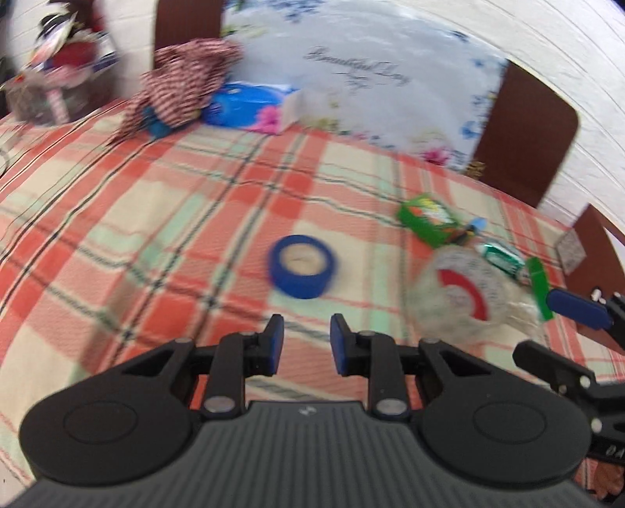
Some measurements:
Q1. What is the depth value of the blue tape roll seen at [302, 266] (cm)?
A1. I'd estimate 24.1 cm.

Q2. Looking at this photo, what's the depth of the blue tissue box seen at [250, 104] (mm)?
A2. Somewhere near 382 mm.

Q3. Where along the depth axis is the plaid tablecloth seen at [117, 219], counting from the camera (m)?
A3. The plaid tablecloth seen at [117, 219] sits about 0.245 m away.

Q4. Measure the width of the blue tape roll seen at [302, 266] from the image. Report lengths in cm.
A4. About 5.7 cm across.

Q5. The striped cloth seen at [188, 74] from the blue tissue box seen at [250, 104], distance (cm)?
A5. My estimate is 10.4 cm.

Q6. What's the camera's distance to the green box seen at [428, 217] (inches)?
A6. Somewhere near 11.8 in.

